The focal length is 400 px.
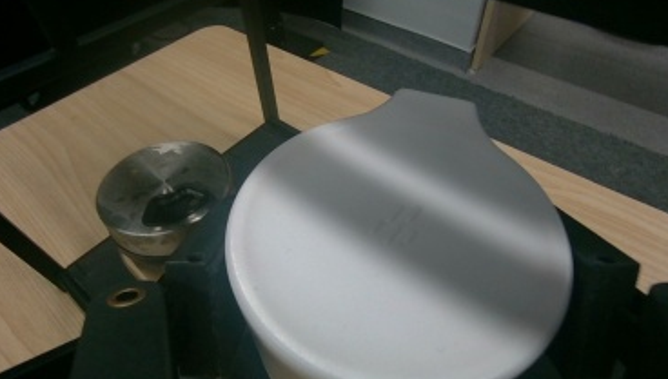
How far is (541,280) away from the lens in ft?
0.223

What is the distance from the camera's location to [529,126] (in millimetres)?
1329

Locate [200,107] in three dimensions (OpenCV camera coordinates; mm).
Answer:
(-151, -93, 454)

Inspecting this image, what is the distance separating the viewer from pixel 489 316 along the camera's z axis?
0.210ft

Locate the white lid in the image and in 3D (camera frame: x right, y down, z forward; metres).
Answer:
[396,245], at (0.012, 0.010, 0.073)

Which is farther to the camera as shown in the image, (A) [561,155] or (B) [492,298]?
(A) [561,155]

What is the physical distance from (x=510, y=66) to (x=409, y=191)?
1.719 metres

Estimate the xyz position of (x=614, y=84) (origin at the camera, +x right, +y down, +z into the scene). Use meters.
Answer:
(1.063, -0.399, 1.458)

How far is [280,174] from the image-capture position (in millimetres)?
84

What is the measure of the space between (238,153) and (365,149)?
0.309 meters

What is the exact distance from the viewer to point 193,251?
0.252 feet

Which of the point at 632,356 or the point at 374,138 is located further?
the point at 374,138

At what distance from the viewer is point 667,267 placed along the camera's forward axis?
0.913 ft

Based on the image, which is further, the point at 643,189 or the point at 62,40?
the point at 643,189

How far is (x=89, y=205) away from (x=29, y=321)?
109 mm

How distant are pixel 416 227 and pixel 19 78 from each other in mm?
204

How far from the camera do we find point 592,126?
1.316m

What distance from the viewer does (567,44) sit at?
165.6 cm
